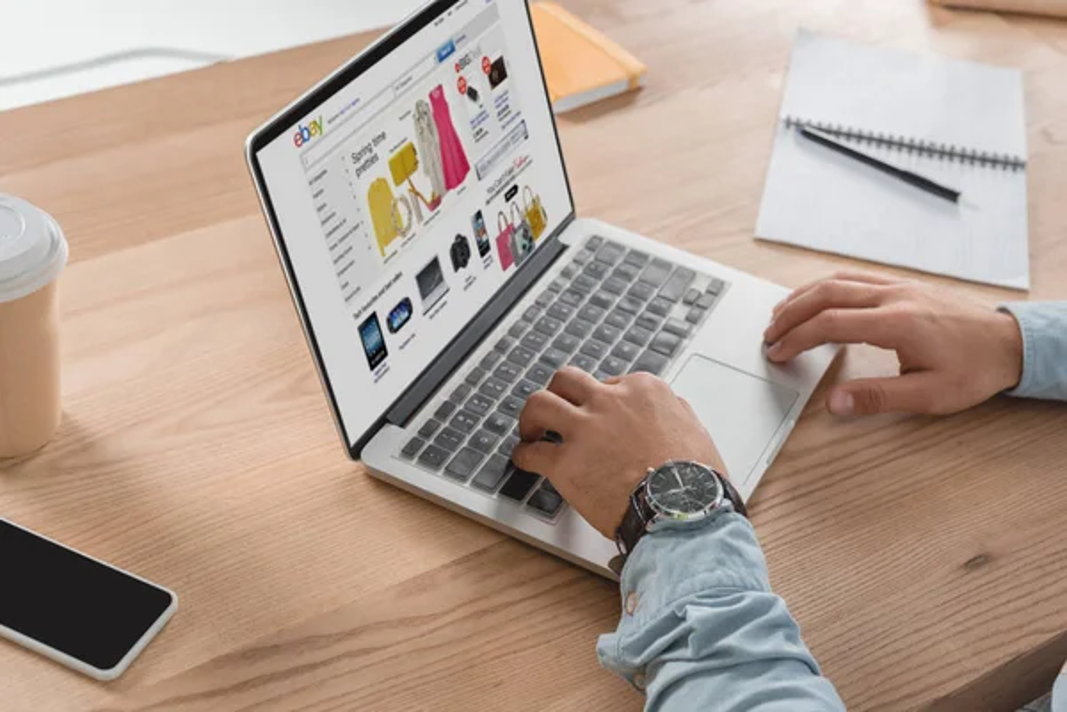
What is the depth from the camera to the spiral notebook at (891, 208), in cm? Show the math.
Edge pixels: (774, 135), (1027, 182)
Actual span across the line of sight ≈ 27.2 cm
Apparent span = √((1027 - 774)² + (182 - 135)²) = 257 px
Focal length ≈ 1220 px
Depth = focal length · actual span / apparent span = 1220 · 27.2 / 257 = 129.1 cm
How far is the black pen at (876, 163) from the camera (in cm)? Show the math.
Edge pixels: (792, 125), (960, 198)
Actual span across the line of sight ≈ 19.1 cm
Apparent span = √((960 - 792)² + (198 - 125)²) = 183 px
Depth = focal length · actual span / apparent span = 1220 · 19.1 / 183 = 127.3 cm
